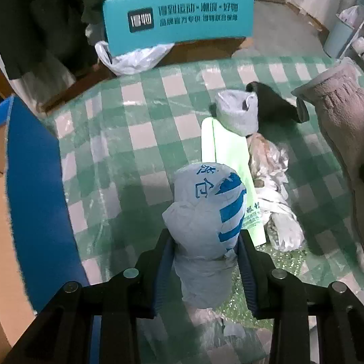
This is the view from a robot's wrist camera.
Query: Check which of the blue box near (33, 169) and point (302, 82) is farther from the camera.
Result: point (302, 82)
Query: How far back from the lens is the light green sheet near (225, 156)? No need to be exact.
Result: about 9 inches
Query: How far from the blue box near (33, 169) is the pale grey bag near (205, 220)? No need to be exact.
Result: about 7 inches
